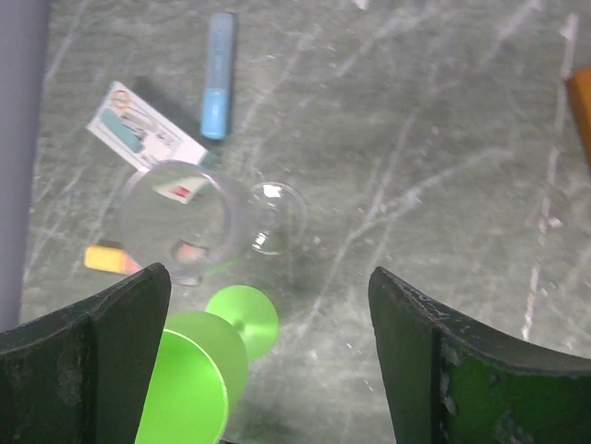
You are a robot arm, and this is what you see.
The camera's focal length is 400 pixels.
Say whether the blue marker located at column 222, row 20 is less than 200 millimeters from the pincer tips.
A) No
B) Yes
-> A
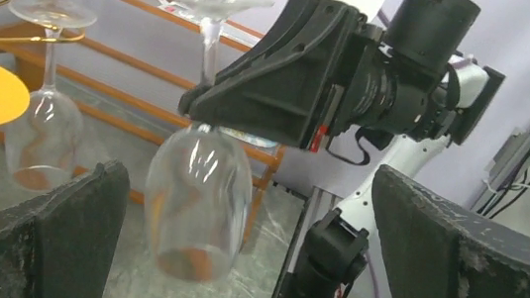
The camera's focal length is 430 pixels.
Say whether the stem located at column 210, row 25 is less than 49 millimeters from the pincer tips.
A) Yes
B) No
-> B
